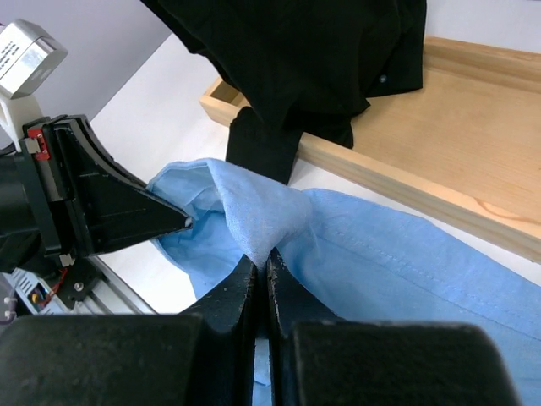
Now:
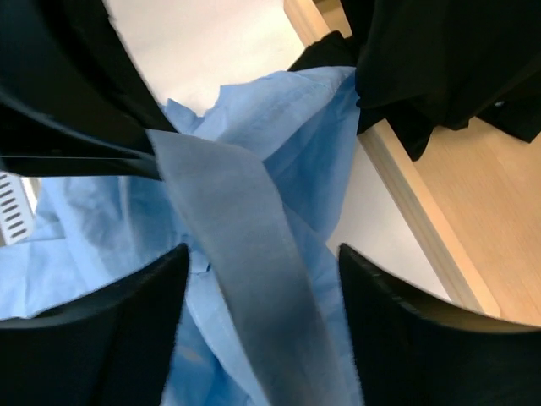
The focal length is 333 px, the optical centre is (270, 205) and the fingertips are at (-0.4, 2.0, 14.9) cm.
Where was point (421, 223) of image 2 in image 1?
[379, 182]
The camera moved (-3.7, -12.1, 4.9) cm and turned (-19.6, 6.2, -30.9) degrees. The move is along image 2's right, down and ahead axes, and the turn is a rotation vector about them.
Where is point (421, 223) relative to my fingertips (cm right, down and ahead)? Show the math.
Same point in image 1: (379, 182)
Lens distortion: small
Without the rotation = (379, 182) rotated by (19.6, -6.2, 30.9) degrees = (373, 122)
Disparity in y = 122 - 223 = -101 px
Pixels from centre = 122 - 205 = -83 px
Depth = (focal length * move down - pixels from centre * move ahead) / disparity = (333 * (-12.1) - (-83) * 4.9) / (-101) = (-4029.3 - (-406.7)) / (-101) = -3622.6 / (-101) = 35.9 cm
Right of the camera ≈ 16.4 cm
Down from the camera ≈ 1.9 cm
From the fingertips = (right, down, depth) - fingertips = (16.4, 1.9, 35.9) - (-0.4, 2.0, 14.9) = (16.8, -0.1, 21.0) cm
If I closed now, would that point be between the fingertips? no
